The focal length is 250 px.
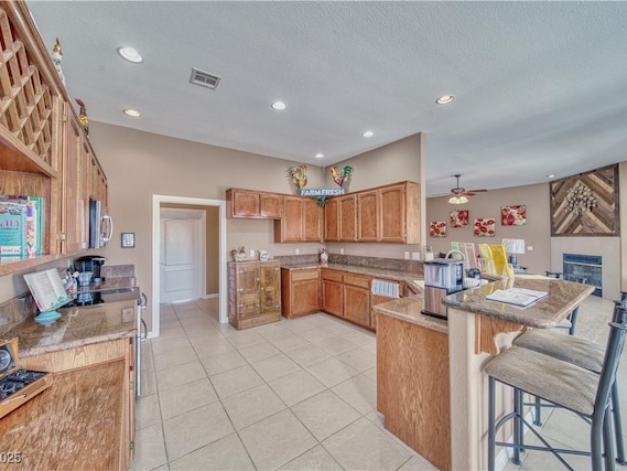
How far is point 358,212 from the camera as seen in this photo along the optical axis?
4.59 meters

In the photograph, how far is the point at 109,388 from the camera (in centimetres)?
122

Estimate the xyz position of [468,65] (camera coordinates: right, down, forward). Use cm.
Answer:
(139, -152, 229)

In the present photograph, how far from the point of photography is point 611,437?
1.22 metres

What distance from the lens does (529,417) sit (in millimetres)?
2098

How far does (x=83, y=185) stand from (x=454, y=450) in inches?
121

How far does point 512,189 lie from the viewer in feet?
25.6

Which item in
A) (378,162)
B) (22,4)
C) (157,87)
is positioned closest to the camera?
(22,4)

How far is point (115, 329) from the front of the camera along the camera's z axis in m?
1.59

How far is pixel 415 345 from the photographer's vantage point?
5.69 ft

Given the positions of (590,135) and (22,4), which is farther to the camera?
(590,135)

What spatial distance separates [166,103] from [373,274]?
3.51m

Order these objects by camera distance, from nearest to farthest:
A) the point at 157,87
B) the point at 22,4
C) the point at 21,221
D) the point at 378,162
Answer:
1. the point at 22,4
2. the point at 21,221
3. the point at 157,87
4. the point at 378,162

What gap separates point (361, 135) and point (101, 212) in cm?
341

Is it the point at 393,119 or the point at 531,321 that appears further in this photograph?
the point at 393,119

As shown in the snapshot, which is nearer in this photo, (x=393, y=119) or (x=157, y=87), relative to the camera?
(x=157, y=87)

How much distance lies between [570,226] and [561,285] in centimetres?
685

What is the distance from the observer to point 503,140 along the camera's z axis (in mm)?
4156

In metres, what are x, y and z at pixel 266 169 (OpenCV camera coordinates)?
(-0.91, -1.27, 4.88)

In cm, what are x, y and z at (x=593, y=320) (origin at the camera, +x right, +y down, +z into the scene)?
(473, 143, 434)

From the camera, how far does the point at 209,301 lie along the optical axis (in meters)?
5.77

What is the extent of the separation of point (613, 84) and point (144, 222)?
228 inches

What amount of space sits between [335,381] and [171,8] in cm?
335
